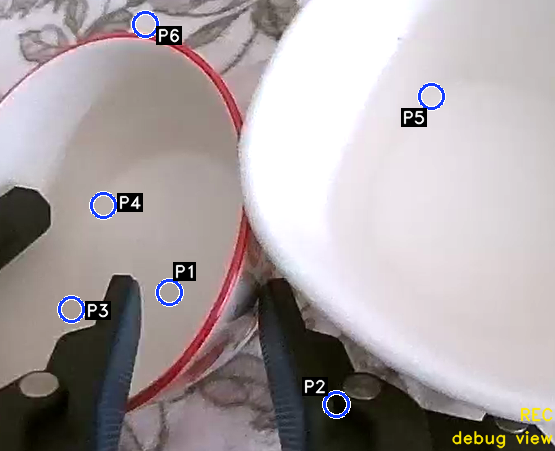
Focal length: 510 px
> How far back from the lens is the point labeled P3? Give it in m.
0.162 metres
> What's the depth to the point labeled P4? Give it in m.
0.165 metres
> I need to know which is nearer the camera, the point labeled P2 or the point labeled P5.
the point labeled P2
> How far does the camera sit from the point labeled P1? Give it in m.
0.151 metres
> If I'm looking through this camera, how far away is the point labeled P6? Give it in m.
0.225 metres
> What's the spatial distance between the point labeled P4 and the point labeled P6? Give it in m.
0.109 metres
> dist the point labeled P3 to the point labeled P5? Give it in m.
0.140 metres
